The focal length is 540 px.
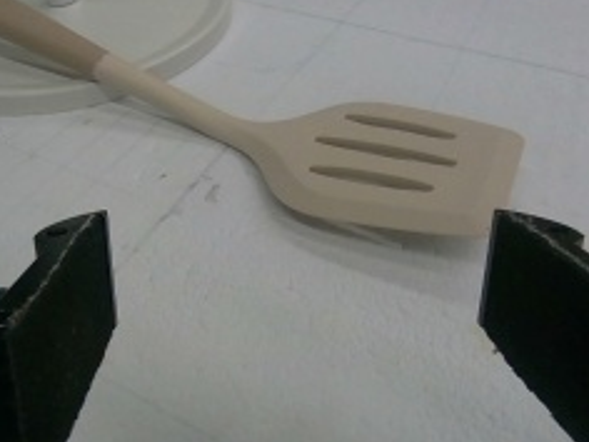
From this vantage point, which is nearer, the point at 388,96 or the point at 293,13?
the point at 388,96

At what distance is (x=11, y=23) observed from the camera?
0.26 m

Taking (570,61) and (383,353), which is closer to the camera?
(383,353)

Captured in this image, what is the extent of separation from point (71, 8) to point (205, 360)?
0.25m

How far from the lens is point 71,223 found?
0.09 m

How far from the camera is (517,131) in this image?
0.26 meters

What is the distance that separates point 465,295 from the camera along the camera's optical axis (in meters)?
0.20

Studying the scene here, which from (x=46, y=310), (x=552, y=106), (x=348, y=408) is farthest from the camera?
(x=552, y=106)

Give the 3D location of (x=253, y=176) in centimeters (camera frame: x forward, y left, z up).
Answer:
(23.4, 1.8, 1.9)

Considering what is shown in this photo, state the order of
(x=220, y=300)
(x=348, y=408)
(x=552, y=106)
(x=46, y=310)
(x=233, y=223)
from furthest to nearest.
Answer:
(x=552, y=106)
(x=233, y=223)
(x=220, y=300)
(x=348, y=408)
(x=46, y=310)

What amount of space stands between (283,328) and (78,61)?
16.8 cm

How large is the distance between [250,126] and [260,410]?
131 mm

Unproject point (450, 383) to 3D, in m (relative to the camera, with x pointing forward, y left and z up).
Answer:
(0.171, -0.047, -0.050)

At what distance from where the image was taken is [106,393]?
163 millimetres

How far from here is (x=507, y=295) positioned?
9.8cm

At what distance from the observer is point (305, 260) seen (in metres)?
0.20

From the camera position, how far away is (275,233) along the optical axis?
0.21 metres

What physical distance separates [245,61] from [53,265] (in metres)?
0.24

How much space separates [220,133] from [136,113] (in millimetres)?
50

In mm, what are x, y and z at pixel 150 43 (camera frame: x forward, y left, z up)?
(289, 78, 96)

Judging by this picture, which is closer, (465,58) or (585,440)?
(585,440)

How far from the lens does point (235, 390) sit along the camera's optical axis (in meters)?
0.17

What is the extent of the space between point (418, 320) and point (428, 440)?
0.04 metres
